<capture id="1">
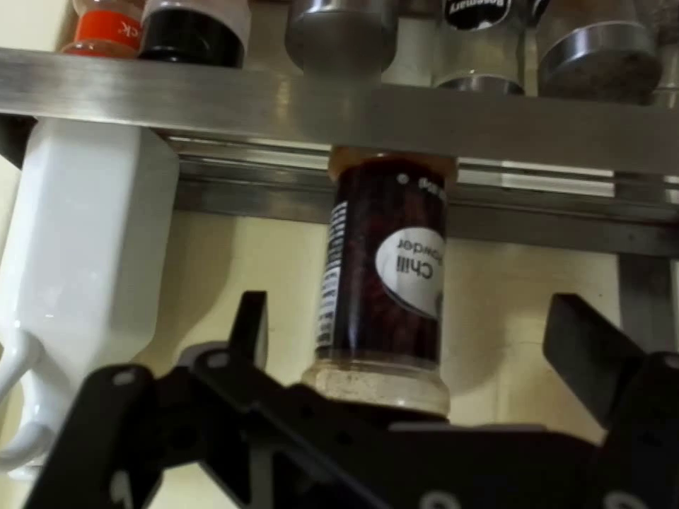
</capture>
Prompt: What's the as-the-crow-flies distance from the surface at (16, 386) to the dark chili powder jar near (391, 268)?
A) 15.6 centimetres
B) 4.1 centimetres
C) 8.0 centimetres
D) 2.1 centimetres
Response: A

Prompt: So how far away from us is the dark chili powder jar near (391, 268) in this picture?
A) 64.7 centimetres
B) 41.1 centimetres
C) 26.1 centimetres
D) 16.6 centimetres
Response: D

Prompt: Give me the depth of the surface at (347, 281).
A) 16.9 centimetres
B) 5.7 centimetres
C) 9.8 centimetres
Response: A

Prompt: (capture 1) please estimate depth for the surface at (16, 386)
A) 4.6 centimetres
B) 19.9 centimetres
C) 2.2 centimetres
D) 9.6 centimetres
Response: B

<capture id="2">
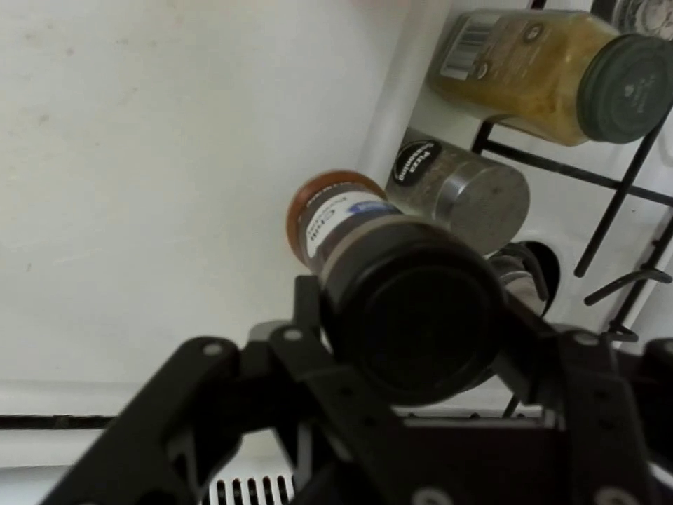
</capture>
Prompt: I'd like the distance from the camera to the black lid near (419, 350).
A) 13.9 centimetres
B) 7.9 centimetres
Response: A

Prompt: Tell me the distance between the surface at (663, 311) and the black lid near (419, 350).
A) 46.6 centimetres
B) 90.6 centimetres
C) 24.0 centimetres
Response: A

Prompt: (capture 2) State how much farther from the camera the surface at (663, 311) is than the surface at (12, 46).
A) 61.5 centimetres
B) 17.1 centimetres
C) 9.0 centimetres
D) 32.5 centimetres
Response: D

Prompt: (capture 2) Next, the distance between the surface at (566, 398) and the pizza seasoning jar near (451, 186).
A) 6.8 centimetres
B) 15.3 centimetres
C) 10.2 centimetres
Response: B

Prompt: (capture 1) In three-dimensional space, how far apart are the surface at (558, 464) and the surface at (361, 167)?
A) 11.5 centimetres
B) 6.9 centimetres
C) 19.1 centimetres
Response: A

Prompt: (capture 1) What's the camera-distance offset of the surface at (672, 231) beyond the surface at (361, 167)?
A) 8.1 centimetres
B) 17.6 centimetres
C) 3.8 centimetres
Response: A

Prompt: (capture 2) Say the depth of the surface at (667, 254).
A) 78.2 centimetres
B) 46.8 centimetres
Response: B

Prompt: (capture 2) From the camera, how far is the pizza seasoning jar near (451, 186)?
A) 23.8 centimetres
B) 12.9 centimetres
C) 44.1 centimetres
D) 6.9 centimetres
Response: A

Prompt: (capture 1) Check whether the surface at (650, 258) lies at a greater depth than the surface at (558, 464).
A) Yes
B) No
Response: A

